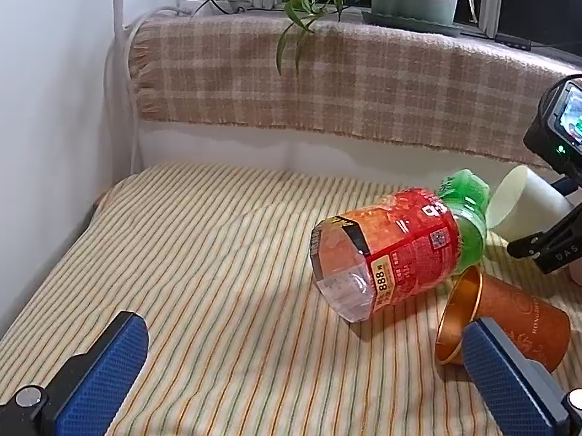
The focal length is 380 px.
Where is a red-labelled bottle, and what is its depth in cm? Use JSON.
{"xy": [381, 252], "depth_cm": 24.5}
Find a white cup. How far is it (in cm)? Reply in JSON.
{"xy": [525, 203], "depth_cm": 28.9}
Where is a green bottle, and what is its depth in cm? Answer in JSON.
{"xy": [470, 215], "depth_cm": 30.1}
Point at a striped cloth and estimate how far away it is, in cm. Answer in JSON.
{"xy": [209, 314], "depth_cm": 27.8}
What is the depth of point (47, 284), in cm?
29.1
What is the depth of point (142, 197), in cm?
42.7
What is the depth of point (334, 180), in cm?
48.2
